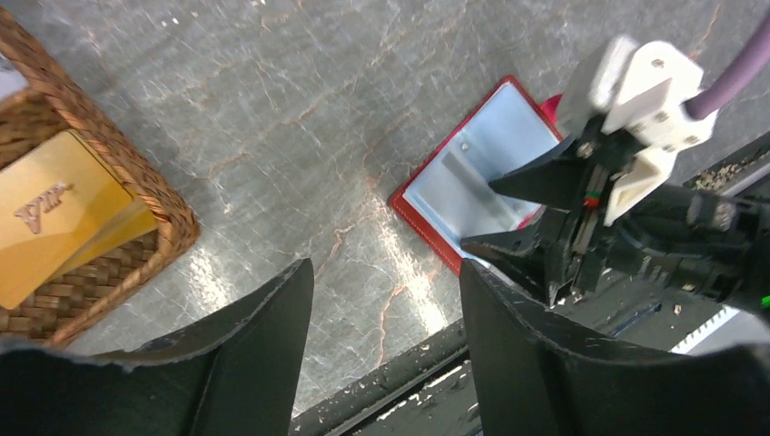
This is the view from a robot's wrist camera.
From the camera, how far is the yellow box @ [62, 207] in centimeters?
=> 22.5 cm
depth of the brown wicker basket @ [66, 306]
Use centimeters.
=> 24.7 cm
